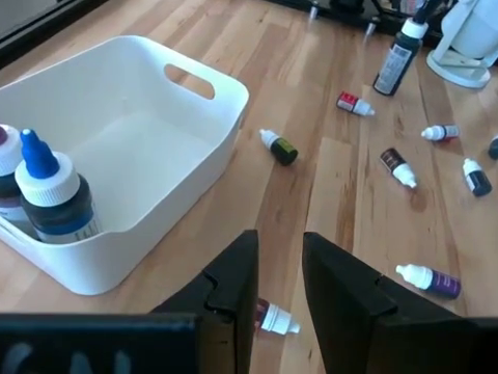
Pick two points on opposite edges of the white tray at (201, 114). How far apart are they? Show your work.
True size: about 15.4 cm
Opposite edges: (27, 76), (181, 217)
Size in pixels = sqrt((181 - 27)^2 + (217 - 76)^2) = 209 px
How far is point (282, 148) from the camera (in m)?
0.34
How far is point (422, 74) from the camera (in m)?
0.53
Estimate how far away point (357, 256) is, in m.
0.29
